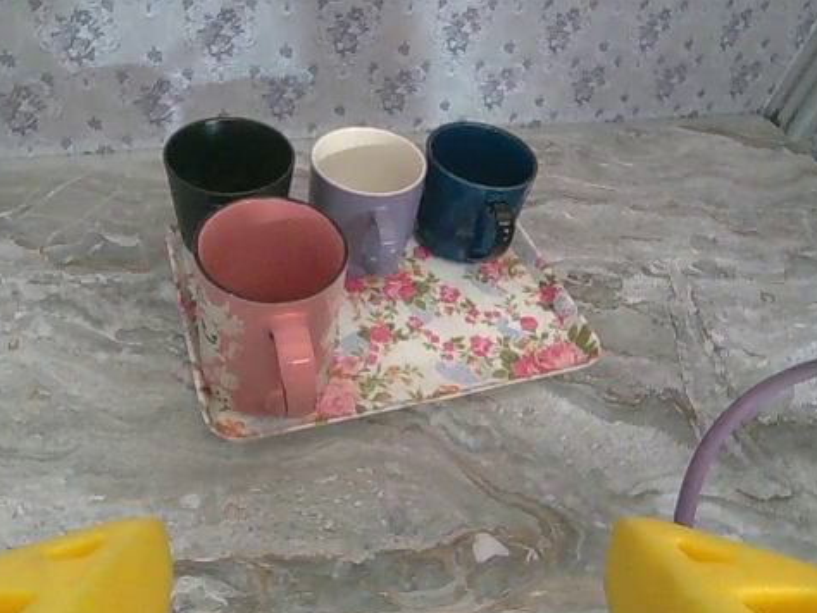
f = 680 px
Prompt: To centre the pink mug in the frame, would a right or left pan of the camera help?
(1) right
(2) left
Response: 2

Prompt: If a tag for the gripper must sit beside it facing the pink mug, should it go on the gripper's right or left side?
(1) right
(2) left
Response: 2

